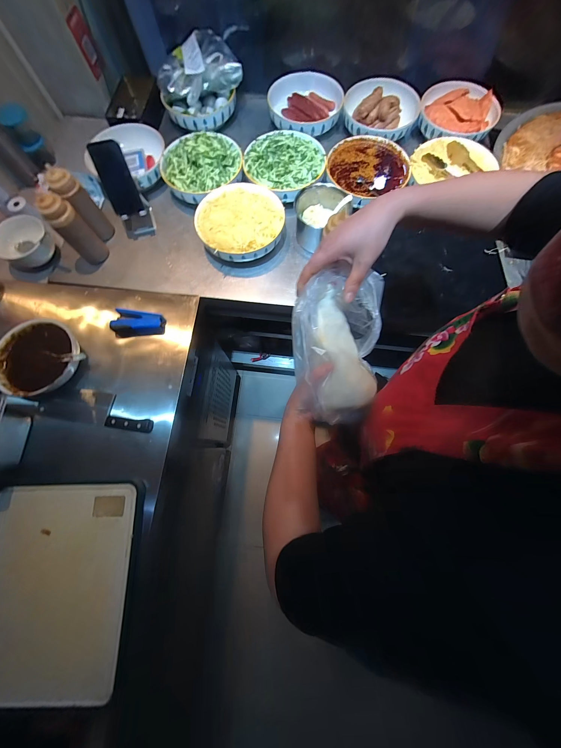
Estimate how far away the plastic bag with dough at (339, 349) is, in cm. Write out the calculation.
Opposite edges: (338, 264), (333, 425)
Physical size ≈ 23.7 cm
Size in the image = √((338 - 333)² + (425 - 264)²) = 161 px
Focal length ≈ 260 px
Depth = focal length × physical size / size in the image = 260 × 23.7 / 161 = 38.3 cm
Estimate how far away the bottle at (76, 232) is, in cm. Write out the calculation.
Opposite edges: (37, 191), (104, 262)
Physical size ≈ 24.5 cm
Size in the image = √((104 - 37)² + (262 - 191)²) = 98 px
Depth = focal length × physical size / size in the image = 260 × 24.5 / 98 = 65.0 cm
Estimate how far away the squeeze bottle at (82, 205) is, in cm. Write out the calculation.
Opposite edges: (46, 168), (114, 233)
Physical size ≈ 24.3 cm
Size in the image = √((114 - 46)² + (233 - 168)²) = 94 px
Depth = focal length × physical size / size in the image = 260 × 24.3 / 94 = 67.2 cm
